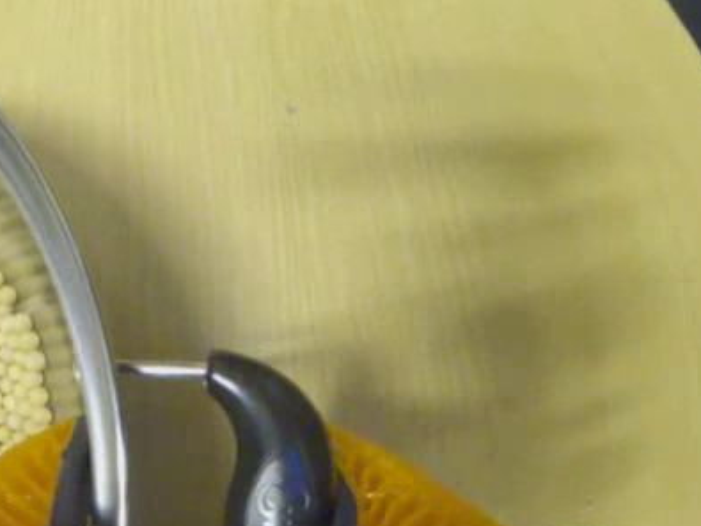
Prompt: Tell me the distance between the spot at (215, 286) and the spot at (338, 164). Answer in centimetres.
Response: around 7.1cm

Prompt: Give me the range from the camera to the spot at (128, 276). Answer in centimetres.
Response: around 18.0cm

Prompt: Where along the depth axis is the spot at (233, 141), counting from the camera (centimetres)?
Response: around 20.7cm

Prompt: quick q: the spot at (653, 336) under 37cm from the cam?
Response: yes

